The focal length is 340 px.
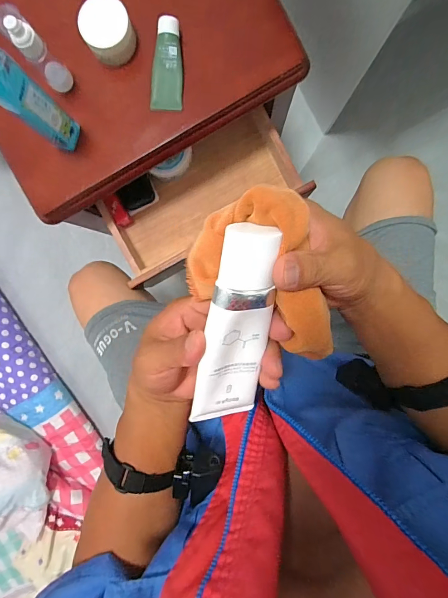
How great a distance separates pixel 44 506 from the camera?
3.058ft

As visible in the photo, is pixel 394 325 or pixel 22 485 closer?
pixel 394 325

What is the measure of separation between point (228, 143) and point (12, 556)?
4.323 ft

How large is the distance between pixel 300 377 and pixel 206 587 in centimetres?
21.4

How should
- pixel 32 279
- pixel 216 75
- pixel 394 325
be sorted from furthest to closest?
1. pixel 32 279
2. pixel 216 75
3. pixel 394 325

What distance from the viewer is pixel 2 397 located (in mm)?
977

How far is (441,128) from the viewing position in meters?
1.189

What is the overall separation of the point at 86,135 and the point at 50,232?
61.5 centimetres

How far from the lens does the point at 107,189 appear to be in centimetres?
52.2

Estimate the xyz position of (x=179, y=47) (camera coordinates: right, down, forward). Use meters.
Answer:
(-0.061, -0.344, 0.469)

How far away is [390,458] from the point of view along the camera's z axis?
0.945 ft

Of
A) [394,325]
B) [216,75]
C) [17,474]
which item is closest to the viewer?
[394,325]

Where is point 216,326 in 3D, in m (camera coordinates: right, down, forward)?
(-0.005, 0.020, 0.247)

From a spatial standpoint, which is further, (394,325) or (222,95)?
(222,95)

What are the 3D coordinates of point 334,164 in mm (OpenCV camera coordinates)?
(327, -397, 1010)

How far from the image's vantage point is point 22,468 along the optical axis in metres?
0.880

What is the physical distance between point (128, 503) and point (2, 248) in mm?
974

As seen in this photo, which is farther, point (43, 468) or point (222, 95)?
point (43, 468)

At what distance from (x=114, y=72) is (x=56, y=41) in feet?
0.294

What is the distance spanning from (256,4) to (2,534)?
4.690 ft

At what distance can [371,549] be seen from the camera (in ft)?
0.668

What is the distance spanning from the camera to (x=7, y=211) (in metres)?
1.016

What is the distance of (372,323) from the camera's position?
12.01 inches
